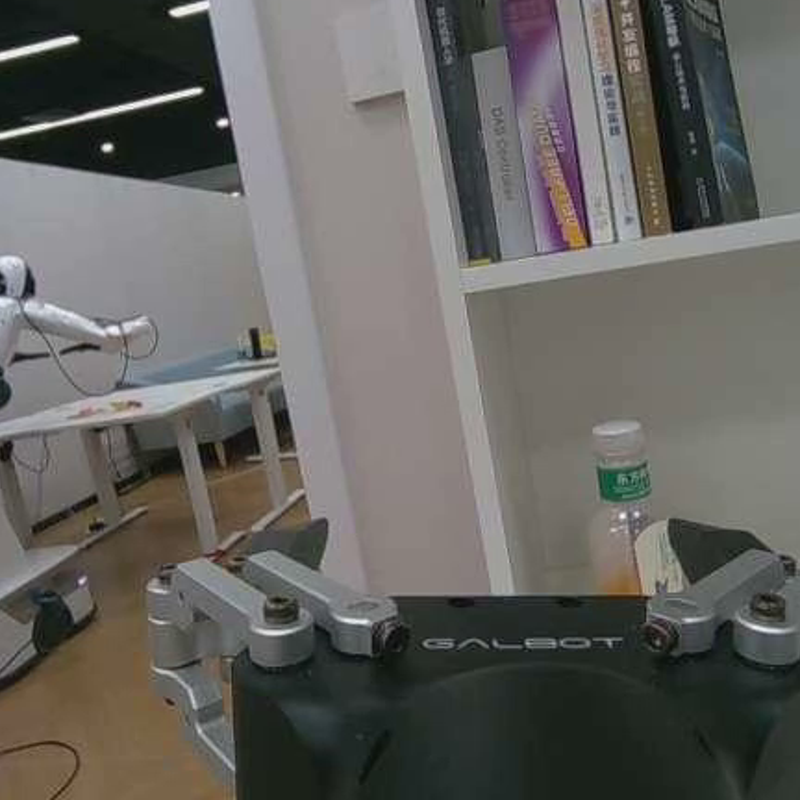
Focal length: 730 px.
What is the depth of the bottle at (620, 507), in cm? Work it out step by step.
Actual span ≈ 4.1 cm
Opposite edges: (597, 507), (649, 507)
Span in pixels = 649 - 597 = 52 px
Depth = focal length · actual span / span in pixels = 730 · 4.1 / 52 = 57.6 cm
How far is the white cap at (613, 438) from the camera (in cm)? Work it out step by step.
Actual span ≈ 4.0 cm
Opposite edges: (593, 438), (643, 438)
Span in pixels = 643 - 593 = 50 px
Depth = focal length · actual span / span in pixels = 730 · 4.0 / 50 = 58.4 cm
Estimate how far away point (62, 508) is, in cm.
427.7
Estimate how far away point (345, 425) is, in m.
0.83
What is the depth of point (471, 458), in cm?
55.8
